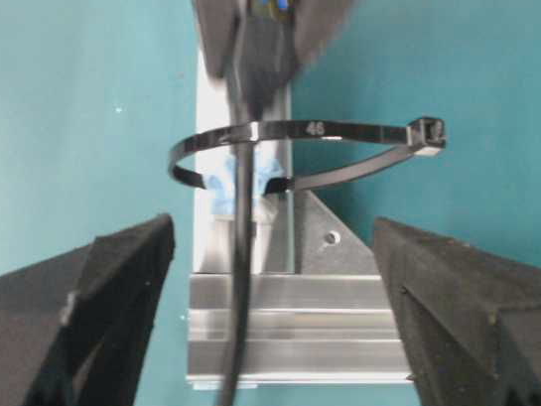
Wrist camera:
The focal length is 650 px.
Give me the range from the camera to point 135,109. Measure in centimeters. Looks like 23.2 centimetres.
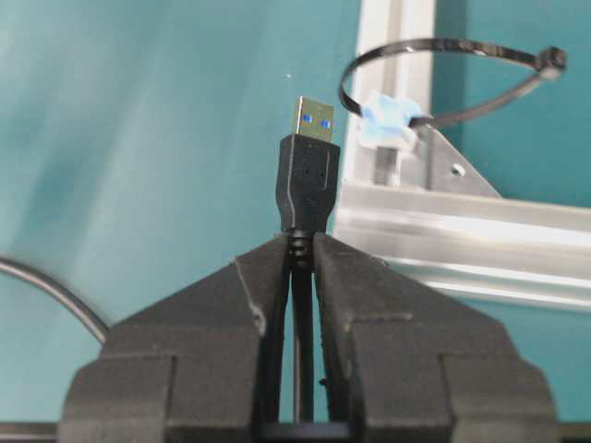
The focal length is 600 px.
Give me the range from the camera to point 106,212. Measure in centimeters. Looks like 24.4 centimetres.
